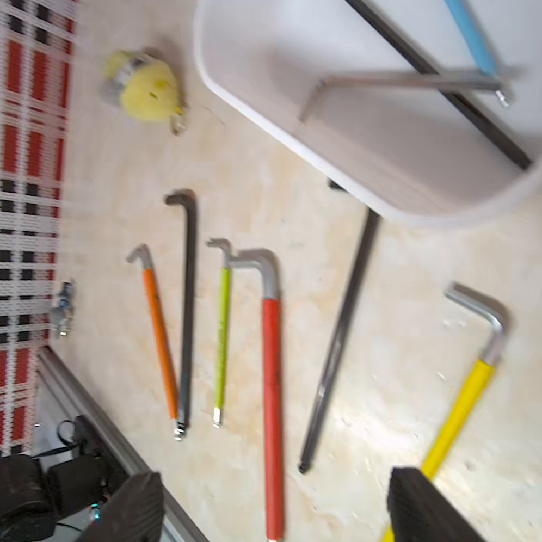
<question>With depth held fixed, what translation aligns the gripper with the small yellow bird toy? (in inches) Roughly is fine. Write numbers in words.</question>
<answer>Left by five inches / up by four inches</answer>
